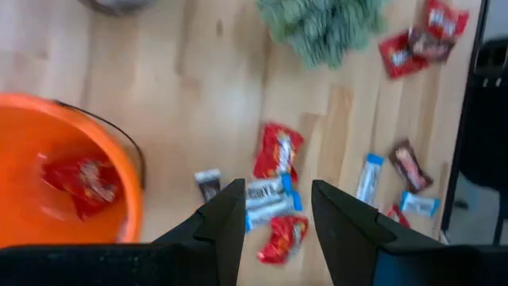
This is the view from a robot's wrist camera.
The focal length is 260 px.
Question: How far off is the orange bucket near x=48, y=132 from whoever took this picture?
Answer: The image puts the orange bucket at a depth of 24.8 centimeters.

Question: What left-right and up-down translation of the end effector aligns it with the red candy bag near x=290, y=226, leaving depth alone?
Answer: Centering the claw on the red candy bag near x=290, y=226 means moving it 3.7 centimeters to the right and 17.5 centimeters down.

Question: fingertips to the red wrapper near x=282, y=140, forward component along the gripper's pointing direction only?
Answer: The axial distance from the jaws to the red wrapper near x=282, y=140 is 23.6 centimeters.

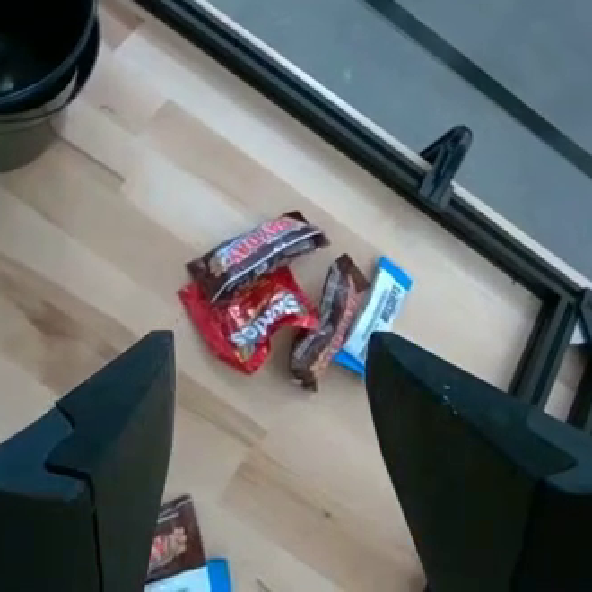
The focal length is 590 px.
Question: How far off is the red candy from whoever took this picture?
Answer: The image puts the red candy at a depth of 39.1 centimeters.

